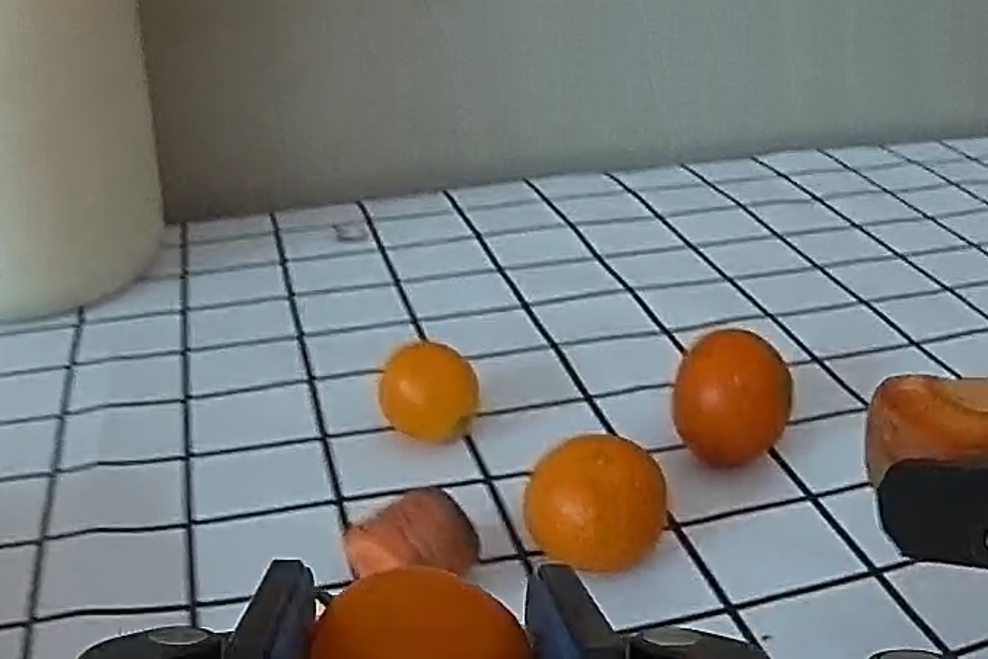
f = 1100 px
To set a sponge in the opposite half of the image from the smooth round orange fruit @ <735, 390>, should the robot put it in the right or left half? left
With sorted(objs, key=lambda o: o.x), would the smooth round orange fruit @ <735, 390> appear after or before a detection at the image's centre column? after
